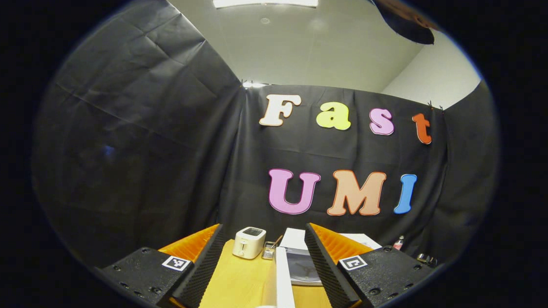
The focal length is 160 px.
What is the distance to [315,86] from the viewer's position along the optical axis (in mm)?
1091

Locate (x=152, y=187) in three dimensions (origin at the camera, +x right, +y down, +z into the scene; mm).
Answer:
(-487, 154, 478)

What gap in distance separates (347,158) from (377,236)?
608 millimetres

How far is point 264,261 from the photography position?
0.607 metres

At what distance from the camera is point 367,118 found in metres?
0.897

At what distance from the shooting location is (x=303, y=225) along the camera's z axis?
0.782 metres

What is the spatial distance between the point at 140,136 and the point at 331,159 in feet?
3.126

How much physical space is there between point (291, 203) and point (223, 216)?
1.452 ft

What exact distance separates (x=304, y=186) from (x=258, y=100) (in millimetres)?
801

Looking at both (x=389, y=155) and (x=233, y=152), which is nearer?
(x=389, y=155)

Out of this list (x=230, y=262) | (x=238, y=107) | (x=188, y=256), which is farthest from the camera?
(x=238, y=107)

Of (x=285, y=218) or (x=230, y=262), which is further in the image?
(x=285, y=218)

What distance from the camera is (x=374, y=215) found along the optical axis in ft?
2.313

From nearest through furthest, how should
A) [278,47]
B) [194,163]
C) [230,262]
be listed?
1. [230,262]
2. [194,163]
3. [278,47]

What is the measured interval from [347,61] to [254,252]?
2575mm

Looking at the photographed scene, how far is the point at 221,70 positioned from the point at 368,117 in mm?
1046

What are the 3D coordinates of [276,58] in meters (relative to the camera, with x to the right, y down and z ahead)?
(0.052, -1.589, 1.891)

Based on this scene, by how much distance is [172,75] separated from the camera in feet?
1.686

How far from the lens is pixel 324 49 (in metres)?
1.591

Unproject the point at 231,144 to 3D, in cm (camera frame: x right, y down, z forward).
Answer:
(-28.8, -7.1, 102.6)

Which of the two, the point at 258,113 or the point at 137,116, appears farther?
the point at 258,113

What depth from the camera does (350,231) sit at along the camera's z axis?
28.08 inches

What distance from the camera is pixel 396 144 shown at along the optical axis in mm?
781
